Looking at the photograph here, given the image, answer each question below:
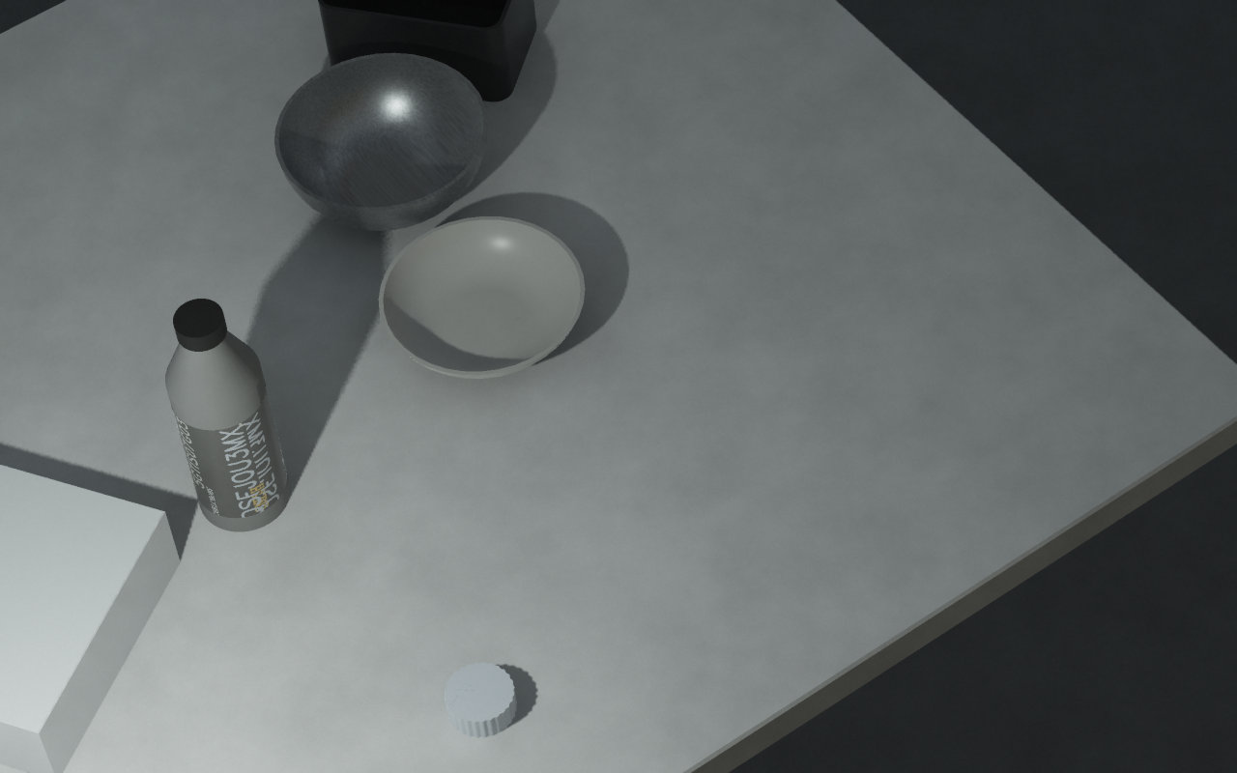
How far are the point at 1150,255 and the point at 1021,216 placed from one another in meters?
0.84

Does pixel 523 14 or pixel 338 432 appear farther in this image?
pixel 523 14

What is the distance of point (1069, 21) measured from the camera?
3.08 metres

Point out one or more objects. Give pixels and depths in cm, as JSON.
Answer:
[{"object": "bowl", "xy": [481, 297], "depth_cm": 206.1}]

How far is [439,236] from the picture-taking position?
206.5 centimetres

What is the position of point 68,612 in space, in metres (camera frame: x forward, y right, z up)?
(1.863, -0.327, -0.134)

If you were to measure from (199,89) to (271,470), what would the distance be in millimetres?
383

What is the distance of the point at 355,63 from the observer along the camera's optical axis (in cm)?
213.1

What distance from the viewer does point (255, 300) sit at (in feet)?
6.81

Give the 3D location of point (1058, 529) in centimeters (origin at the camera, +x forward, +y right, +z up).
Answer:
(192.2, 27.0, -8.8)

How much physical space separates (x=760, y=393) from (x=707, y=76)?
28.3cm

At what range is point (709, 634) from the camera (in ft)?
6.20

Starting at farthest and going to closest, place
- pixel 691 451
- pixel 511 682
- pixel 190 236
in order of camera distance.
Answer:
1. pixel 190 236
2. pixel 691 451
3. pixel 511 682

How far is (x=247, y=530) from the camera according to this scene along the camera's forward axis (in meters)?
1.96

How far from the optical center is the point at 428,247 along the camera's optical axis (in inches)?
81.25

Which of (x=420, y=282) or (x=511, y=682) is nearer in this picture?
(x=511, y=682)

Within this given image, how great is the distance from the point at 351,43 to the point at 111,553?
1.485 ft

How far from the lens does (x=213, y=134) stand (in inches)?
85.53
